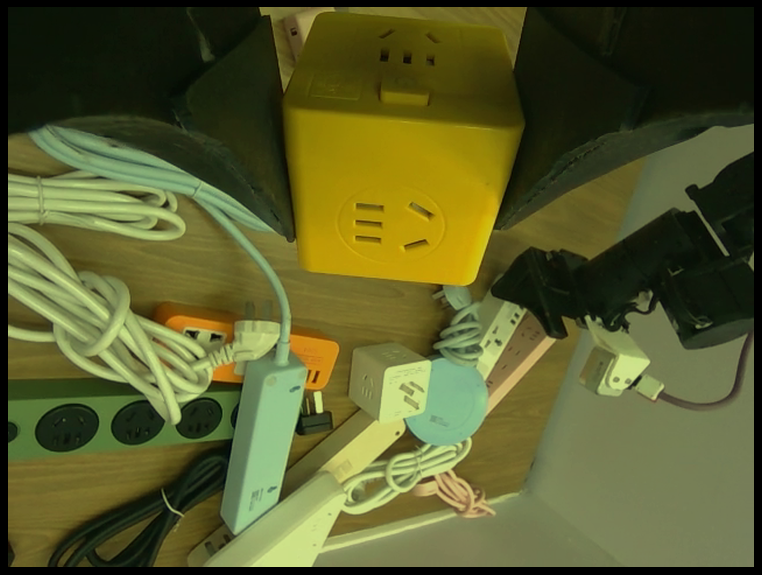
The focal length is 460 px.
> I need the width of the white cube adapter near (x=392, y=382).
0.081 meters.
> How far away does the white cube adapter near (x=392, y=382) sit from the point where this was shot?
0.442 meters.
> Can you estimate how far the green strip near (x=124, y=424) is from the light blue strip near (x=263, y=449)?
0.107 meters.
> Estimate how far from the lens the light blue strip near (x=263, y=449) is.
0.377 meters.
